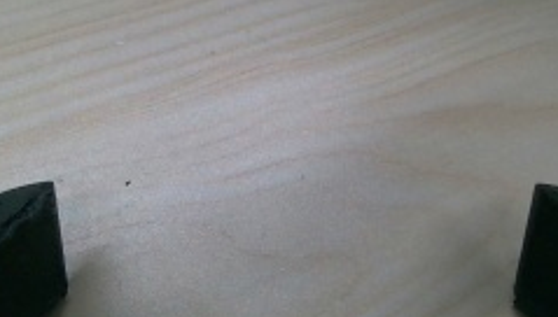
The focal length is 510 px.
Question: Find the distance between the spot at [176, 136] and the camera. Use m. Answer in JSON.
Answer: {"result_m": 0.114}

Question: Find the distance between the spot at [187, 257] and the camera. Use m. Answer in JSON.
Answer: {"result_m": 0.100}

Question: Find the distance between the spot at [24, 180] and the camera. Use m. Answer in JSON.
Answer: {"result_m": 0.107}

